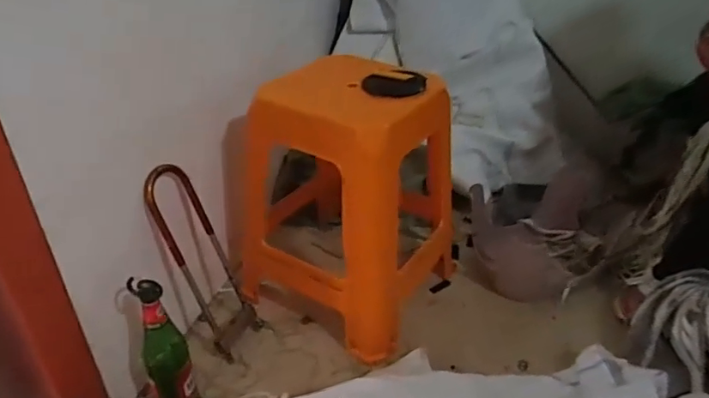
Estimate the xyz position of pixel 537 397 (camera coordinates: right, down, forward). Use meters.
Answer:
(0.296, 0.321, 0.858)

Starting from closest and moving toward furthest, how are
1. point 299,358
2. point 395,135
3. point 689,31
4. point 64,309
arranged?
1. point 64,309
2. point 395,135
3. point 299,358
4. point 689,31

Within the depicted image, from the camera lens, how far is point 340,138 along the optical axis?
0.85 meters

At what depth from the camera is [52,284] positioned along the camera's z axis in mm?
720

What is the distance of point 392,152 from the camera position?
867mm

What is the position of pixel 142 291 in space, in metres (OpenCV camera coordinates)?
(-0.314, 0.136, 0.785)

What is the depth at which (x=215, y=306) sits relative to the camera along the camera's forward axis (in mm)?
1145

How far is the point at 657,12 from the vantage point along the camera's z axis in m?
1.17

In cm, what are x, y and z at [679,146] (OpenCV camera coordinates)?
(65.6, -10.7, 107.3)

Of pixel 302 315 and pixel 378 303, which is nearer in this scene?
pixel 378 303

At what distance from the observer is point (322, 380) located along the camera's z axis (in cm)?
98.9

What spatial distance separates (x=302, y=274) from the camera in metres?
1.01

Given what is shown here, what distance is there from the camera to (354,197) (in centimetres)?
90.0

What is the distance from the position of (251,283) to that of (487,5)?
3.065ft

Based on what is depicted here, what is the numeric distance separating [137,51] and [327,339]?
2.245 feet

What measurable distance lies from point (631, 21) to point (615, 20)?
6.0 cm

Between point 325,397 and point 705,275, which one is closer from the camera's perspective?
point 325,397

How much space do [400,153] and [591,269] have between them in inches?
25.86

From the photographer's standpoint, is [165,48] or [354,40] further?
[354,40]

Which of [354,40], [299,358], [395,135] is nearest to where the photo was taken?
[395,135]

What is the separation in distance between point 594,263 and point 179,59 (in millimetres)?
1027

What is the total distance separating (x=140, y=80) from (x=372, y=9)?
2.211 ft

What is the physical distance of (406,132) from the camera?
2.848ft
